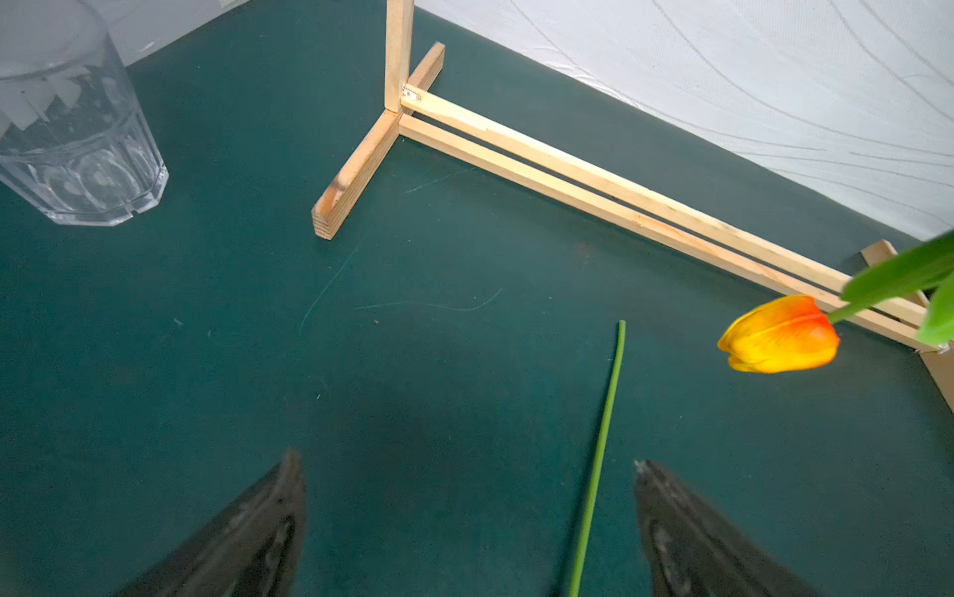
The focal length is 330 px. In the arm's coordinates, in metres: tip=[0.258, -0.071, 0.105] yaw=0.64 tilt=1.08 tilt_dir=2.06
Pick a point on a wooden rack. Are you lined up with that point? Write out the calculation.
Wooden rack: pixel (793, 274)
Going straight down, the gripper lands at: (424, 500)
Offset right in the image ≈ 0.335 m
Offset up in the image ≈ 0.174 m
Image right, in the arm's axes = (cos(yaw), sin(yaw)) = (cos(0.64), sin(0.64)) = (0.802, 0.597)
Image up, in the arm's axes = (-sin(yaw), cos(yaw)) = (-0.597, 0.802)
Move = offset right · image right + offset up · image up = 0.335 · (0.802, 0.597) + 0.174 · (-0.597, 0.802) = (0.165, 0.340) m
New position = tip + move = (0.258, -0.071) + (0.165, 0.340) = (0.423, 0.269) m
Distance to move = √(0.165² + 0.340²) = 0.378 m
Lined up (within 0.02 m)? 0.378 ≥ 0.02, so no
